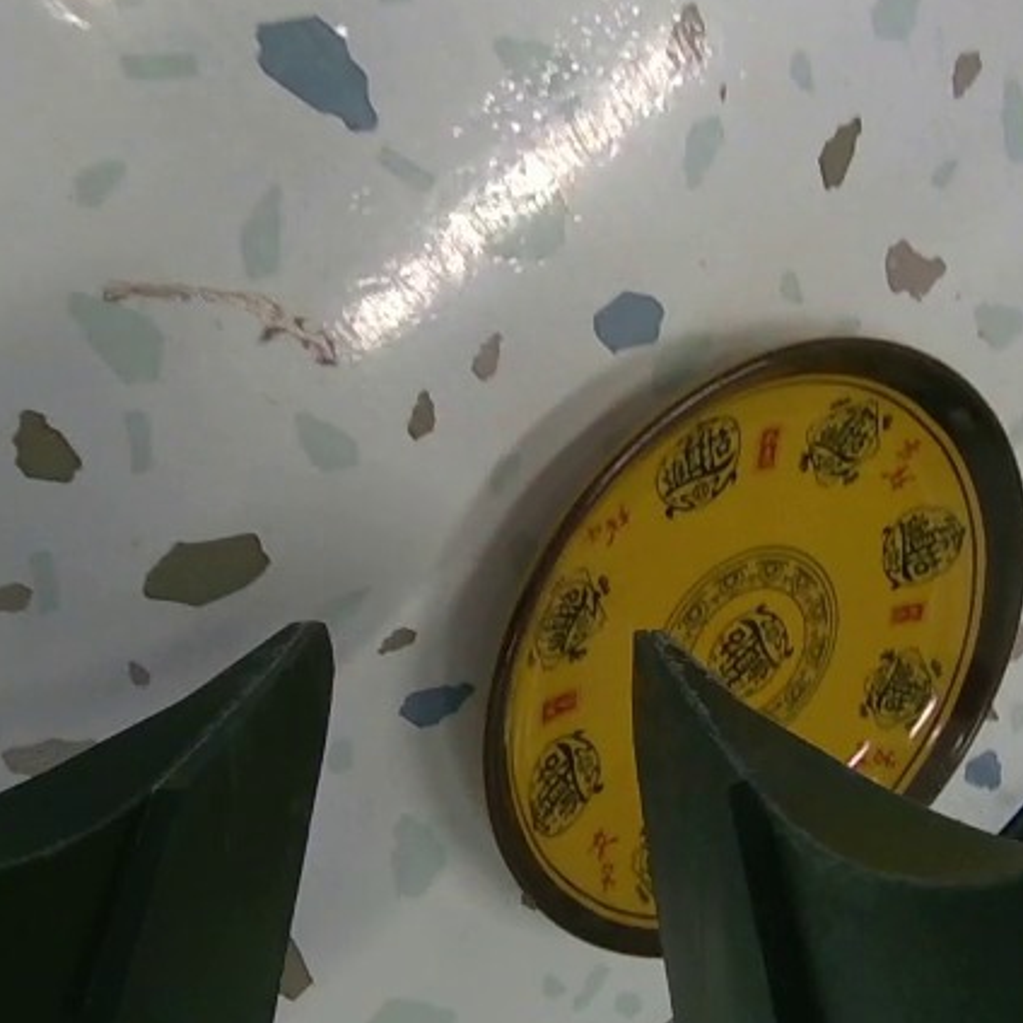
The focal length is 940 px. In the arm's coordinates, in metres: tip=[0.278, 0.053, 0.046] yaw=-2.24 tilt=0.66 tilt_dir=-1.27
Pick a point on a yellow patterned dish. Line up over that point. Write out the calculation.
Yellow patterned dish: at (814, 522)
Where the gripper would land: (406, 562)
Gap right in the image: about 0.098 m
Gap up in the image: about -0.004 m
Image right, in the arm's axes = (cos(yaw), sin(yaw)) = (cos(-2.24), sin(-2.24)) = (-0.620, -0.784)
Image up, in the arm's axes = (-sin(yaw), cos(yaw)) = (0.784, -0.620)
Move = gap right * image right + gap up * image up = 0.098 * (-0.620, -0.784) + (-0.004) * (0.784, -0.620) = (-0.064, -0.074) m
Target = tip + move = (0.278, 0.053) + (-0.064, -0.074) = (0.214, -0.021) m
Distance to move = sqrt((-0.064)^2 + (-0.074)^2) = 0.098 m
Lined up before moving (within 0.02 m)? 0.098 >= 0.02, so no
